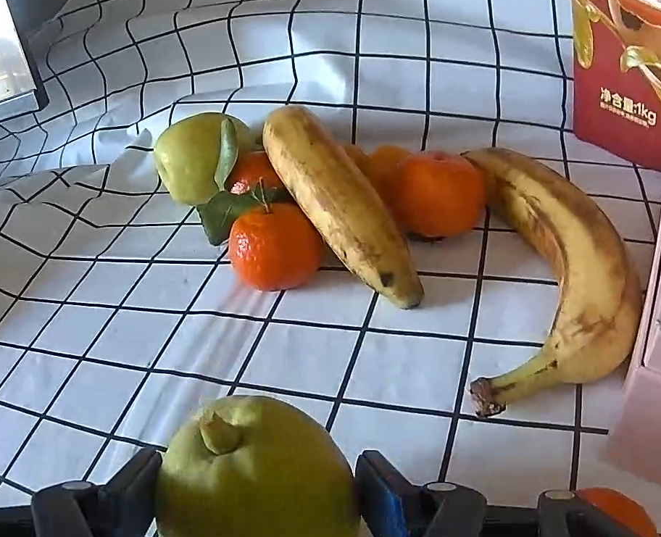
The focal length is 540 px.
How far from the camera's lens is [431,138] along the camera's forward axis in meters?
0.349

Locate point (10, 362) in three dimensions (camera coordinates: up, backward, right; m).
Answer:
(-0.051, -0.270, -0.184)

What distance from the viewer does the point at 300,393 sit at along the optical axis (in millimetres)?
218

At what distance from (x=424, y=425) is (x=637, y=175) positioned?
0.713 feet

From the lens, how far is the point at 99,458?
208 millimetres

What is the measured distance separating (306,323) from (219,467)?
0.145 metres

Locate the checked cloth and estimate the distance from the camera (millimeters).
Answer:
(77,309), 296 millimeters

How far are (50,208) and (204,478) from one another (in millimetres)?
329

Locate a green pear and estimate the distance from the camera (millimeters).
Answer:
(259, 511), 102 millimeters

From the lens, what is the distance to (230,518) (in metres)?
0.101

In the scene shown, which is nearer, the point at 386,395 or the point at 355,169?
the point at 386,395

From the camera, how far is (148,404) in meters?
0.227

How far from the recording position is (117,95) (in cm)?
42.7

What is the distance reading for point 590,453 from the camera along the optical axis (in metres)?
0.170

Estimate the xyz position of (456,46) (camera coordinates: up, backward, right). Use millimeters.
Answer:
(152, -342, 88)

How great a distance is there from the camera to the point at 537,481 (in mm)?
167

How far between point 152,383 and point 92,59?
1.074ft

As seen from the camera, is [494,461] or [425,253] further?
[425,253]

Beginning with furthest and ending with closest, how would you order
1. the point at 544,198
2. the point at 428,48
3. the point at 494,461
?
the point at 428,48 > the point at 544,198 > the point at 494,461
